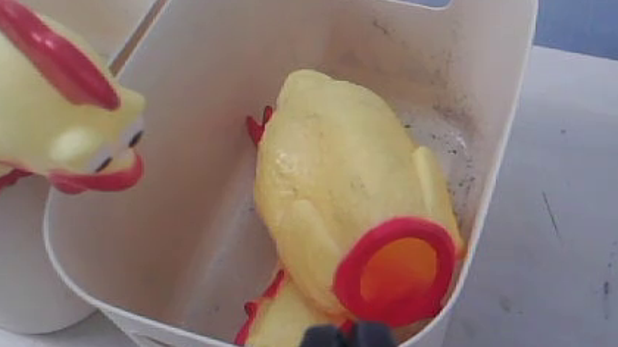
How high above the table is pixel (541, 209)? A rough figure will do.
Its height is 0 in.
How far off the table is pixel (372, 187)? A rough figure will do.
Its height is 6 in.
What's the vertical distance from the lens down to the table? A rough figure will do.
The camera is at 15 in.
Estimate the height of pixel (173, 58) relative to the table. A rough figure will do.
Its height is 5 in.
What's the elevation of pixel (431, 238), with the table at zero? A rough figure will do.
It's 6 in up.
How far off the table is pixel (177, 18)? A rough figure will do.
Its height is 5 in.
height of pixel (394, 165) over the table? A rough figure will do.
It's 5 in up.
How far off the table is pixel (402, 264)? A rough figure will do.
Its height is 5 in.
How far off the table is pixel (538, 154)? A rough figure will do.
Its height is 0 in.
